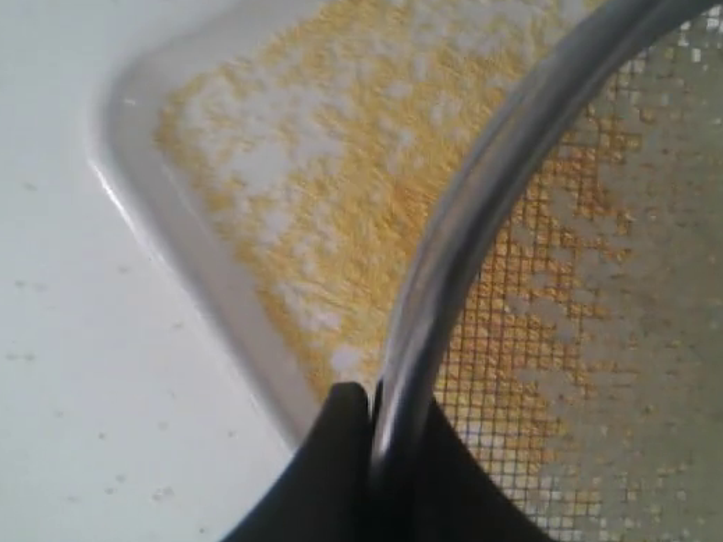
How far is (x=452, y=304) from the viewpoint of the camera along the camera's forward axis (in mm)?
90

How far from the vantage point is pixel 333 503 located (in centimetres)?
8.0

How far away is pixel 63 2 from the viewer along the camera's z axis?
7.92 inches

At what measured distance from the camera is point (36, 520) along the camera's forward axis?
0.219 m

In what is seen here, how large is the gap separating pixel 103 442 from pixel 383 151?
0.127 metres

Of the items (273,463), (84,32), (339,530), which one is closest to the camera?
(339,530)

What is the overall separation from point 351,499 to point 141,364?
0.152 metres

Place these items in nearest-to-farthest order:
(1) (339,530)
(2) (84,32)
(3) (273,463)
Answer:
1. (1) (339,530)
2. (2) (84,32)
3. (3) (273,463)

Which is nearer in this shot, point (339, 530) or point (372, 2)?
point (339, 530)

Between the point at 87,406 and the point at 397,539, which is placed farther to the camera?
the point at 87,406

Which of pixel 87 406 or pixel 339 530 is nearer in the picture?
pixel 339 530

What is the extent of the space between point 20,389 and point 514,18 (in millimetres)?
192

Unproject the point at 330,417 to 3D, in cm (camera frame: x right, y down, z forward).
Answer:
(-0.5, 2.2, 10.2)

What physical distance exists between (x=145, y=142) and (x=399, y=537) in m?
0.154

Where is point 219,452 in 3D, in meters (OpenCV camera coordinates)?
(-0.046, 0.059, 0.226)

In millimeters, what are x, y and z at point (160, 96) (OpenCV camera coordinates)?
(-60, -52, 206)

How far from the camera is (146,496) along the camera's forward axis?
22.4 centimetres

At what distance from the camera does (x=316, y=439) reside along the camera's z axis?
0.314 feet

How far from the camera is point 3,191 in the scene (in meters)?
0.205

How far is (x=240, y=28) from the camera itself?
0.206m

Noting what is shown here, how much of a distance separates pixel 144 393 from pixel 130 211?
0.189 feet

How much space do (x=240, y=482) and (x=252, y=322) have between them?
54mm

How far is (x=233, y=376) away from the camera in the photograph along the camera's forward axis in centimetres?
22.2
